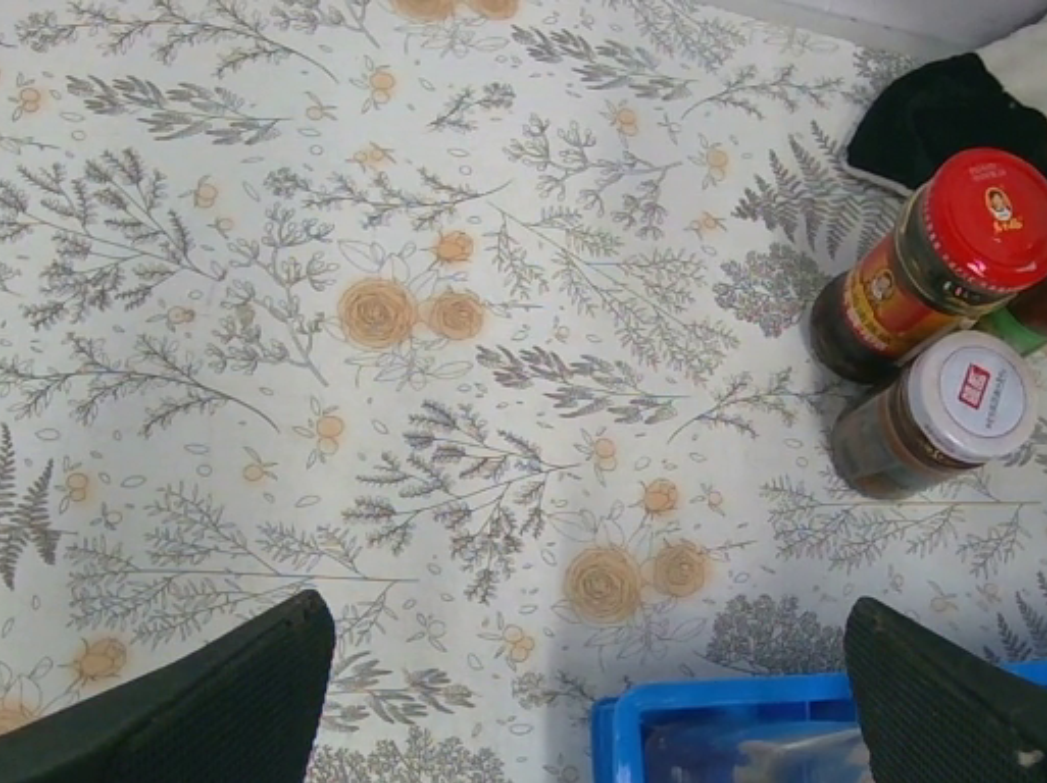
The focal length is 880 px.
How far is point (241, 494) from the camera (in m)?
0.420
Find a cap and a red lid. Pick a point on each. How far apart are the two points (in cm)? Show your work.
Cap: pixel (970, 382), depth ≈ 40.0 cm
Red lid: pixel (992, 209), depth ≈ 37.5 cm
Gap in the image plane ≈ 7.1 cm
Depth gap = 40.0 - 37.5 = 2.5 cm
Distance = √(gap in the image plane² + depth gap²) = √(7.1² + 2.5²) = 7.5 cm
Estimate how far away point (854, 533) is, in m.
0.477
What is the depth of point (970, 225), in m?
0.371
